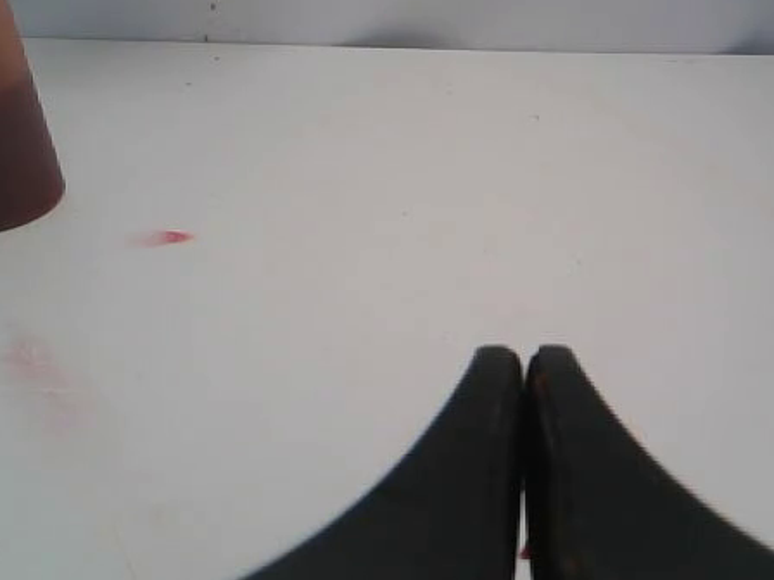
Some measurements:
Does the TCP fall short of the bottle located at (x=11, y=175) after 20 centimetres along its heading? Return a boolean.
true
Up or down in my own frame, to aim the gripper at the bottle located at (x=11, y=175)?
down
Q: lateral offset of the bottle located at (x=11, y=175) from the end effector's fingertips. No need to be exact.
left 0.26 metres
